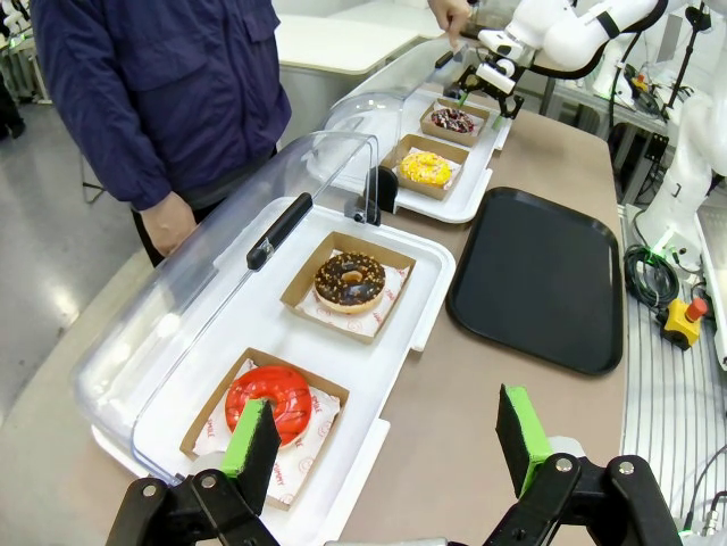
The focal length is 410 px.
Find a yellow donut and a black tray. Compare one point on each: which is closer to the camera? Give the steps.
Yellow donut: pixel (423, 167), depth ≈ 69.9 cm
Black tray: pixel (536, 287), depth ≈ 57.8 cm
Comparison: 57.8 < 69.9
Closer to the camera: black tray
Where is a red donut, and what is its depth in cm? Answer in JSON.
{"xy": [281, 386], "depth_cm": 41.4}
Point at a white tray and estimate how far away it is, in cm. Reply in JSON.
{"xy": [253, 319], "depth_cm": 51.4}
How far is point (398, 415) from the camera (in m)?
0.442
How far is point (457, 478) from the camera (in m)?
0.395
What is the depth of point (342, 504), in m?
0.359
